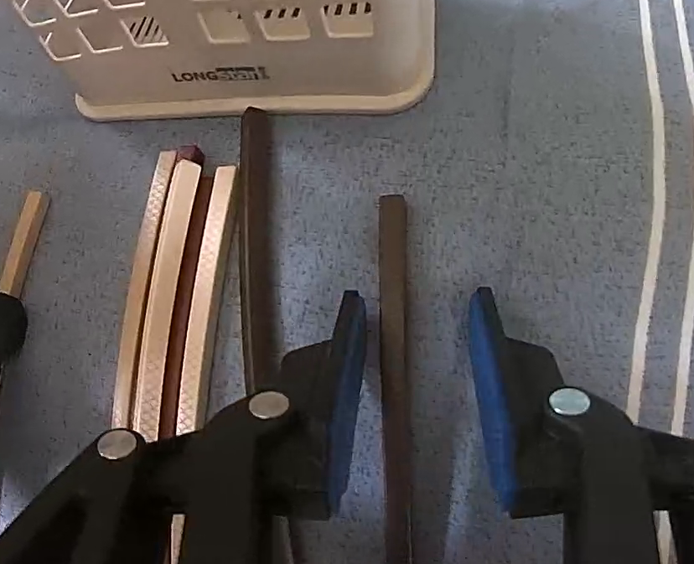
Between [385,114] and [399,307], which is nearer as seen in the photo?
[399,307]

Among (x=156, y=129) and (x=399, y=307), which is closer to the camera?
(x=399, y=307)

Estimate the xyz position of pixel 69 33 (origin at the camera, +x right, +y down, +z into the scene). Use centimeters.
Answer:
(-9.0, -7.1, 13.1)

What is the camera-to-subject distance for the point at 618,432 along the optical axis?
0.071m

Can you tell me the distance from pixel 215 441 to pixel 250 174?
0.297 ft

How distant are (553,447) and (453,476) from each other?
0.159 ft

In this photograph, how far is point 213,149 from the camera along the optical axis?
158 mm

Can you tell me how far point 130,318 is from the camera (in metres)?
0.139

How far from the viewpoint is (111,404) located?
0.450 feet

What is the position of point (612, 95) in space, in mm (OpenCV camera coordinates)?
(80, -55, 134)

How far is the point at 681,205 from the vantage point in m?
0.121

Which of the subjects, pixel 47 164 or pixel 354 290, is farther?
pixel 47 164

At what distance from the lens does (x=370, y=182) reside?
144 millimetres

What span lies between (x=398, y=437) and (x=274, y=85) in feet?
0.351

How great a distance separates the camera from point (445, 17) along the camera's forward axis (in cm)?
15.6

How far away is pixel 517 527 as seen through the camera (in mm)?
111

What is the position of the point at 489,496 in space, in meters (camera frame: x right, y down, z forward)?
(0.032, 0.054, 0.115)

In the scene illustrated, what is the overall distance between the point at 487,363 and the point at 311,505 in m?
0.044

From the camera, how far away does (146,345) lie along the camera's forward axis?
13.5 centimetres
